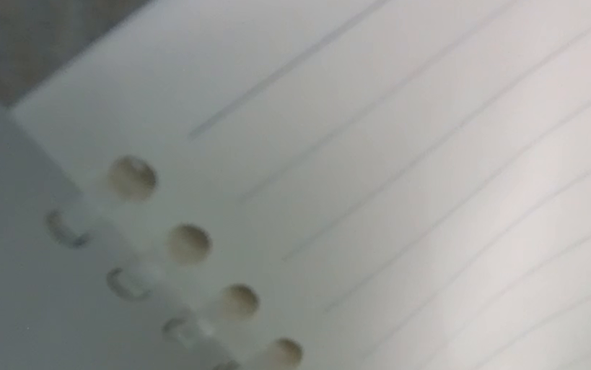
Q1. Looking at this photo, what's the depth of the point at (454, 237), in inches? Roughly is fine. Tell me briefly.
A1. Its depth is about 3 inches.

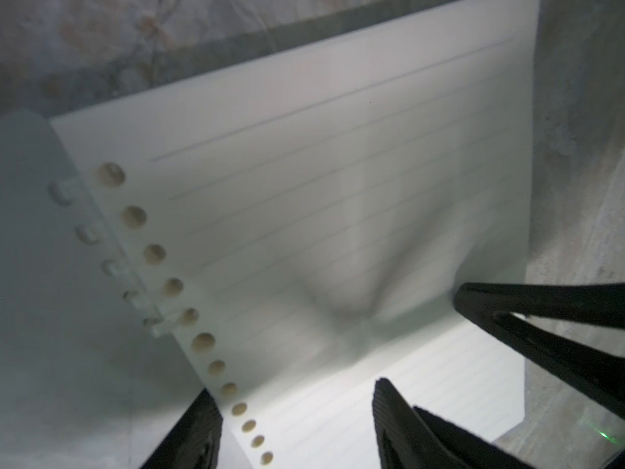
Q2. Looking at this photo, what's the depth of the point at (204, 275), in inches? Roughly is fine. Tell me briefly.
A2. Its depth is about 3 inches.

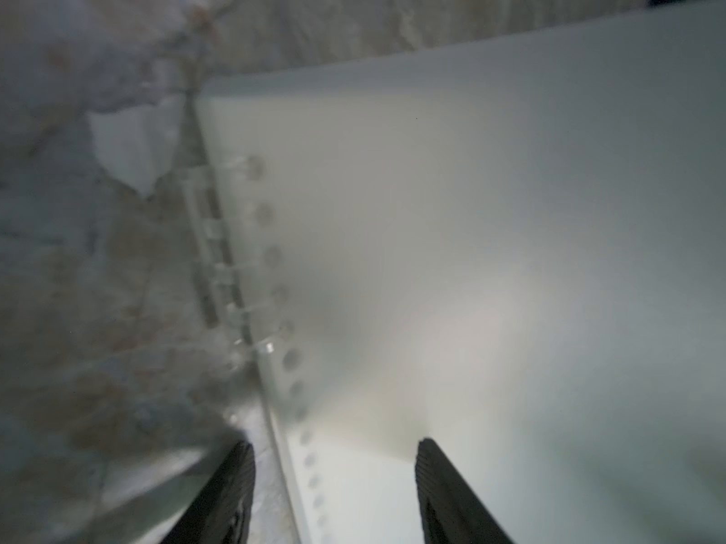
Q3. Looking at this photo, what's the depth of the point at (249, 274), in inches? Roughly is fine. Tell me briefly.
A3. Its depth is about 3 inches.

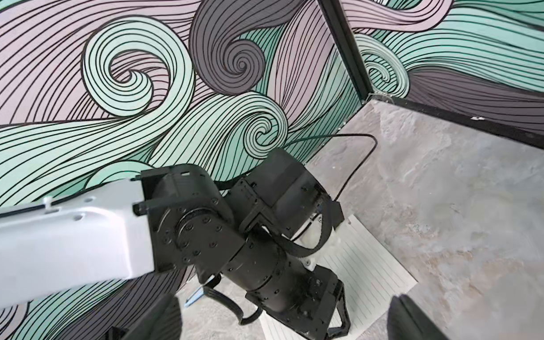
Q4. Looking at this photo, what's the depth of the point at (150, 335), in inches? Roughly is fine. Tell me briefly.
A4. Its depth is about 3 inches.

